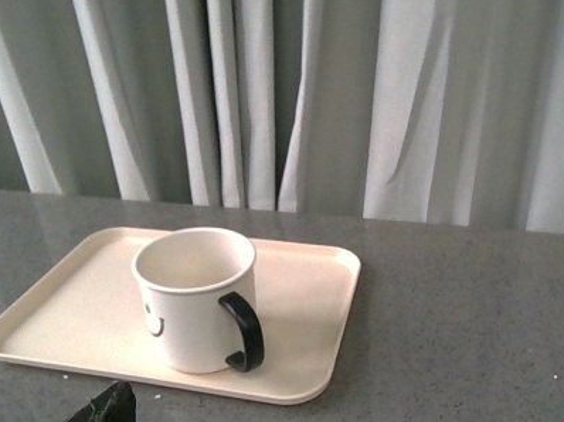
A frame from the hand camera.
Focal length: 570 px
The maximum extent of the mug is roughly 121 millimetres.
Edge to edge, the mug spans 82 millimetres.
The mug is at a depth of 486 millimetres.
